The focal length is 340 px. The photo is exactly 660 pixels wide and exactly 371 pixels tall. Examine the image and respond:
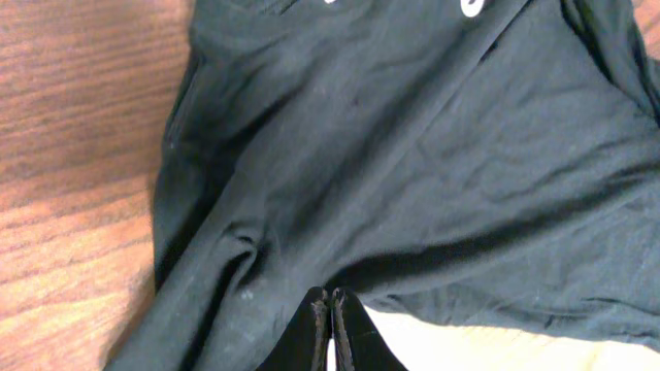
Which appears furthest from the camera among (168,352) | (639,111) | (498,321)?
(639,111)

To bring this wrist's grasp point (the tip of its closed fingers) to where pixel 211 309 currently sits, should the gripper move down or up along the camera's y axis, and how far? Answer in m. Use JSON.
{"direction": "down", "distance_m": 0.032}

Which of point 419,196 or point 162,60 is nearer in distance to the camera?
point 162,60

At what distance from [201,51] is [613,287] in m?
0.353

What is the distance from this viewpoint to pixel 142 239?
171mm

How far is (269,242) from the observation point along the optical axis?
0.623 ft

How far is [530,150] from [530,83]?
0.053 metres

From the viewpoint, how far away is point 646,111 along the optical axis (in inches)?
11.70

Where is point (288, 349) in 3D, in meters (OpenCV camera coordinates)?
(-0.008, 0.030, 0.061)

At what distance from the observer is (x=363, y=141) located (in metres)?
0.212

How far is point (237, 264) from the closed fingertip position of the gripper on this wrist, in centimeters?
10.2

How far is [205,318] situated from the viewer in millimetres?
177

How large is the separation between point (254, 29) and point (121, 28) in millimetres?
70

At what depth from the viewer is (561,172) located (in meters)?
0.261

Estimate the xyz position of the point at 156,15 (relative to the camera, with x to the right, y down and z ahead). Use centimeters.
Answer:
(-9.6, -9.3, 18.1)

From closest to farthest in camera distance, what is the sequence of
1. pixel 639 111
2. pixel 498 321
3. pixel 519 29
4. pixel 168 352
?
1. pixel 168 352
2. pixel 498 321
3. pixel 519 29
4. pixel 639 111

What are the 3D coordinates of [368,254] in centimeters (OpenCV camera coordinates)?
(2.2, 4.2, 20.8)

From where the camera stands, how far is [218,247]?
182 millimetres

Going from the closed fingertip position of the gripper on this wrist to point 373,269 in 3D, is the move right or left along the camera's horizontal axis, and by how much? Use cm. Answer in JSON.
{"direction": "right", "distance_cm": 2.6}

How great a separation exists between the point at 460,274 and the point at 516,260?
5.2 centimetres

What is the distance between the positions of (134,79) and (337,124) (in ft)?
0.374

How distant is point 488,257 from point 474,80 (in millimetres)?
126

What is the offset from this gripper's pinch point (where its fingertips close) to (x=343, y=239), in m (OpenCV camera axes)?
(0.008, -0.001, 0.109)

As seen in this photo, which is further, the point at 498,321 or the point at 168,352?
the point at 498,321

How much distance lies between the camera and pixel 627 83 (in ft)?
0.957

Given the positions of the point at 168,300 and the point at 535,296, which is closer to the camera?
the point at 168,300

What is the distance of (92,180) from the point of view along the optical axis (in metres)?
0.166
